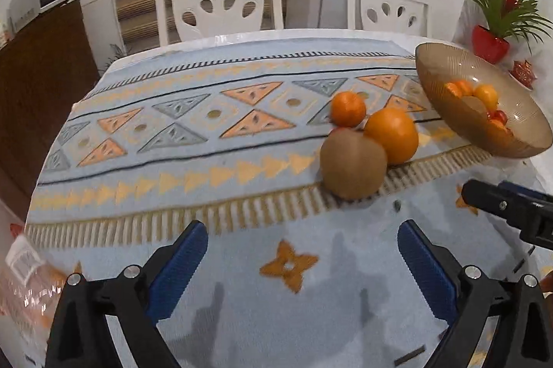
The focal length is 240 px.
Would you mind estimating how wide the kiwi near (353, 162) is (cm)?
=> Best guess: 6.0 cm.
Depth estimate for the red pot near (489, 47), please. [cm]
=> Close to 55.7 cm.
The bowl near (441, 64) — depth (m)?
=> The depth is 0.365 m.
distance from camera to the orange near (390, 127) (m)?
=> About 0.210 m.
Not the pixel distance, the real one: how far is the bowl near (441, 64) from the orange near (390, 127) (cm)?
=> Somewhere around 27.6 cm.
